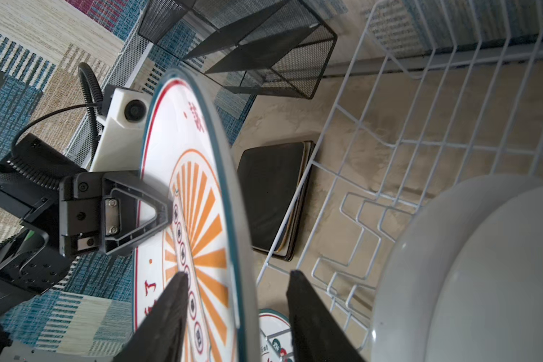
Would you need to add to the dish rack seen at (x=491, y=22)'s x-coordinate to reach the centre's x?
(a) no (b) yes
a
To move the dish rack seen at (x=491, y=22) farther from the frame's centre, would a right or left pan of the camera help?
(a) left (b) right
a
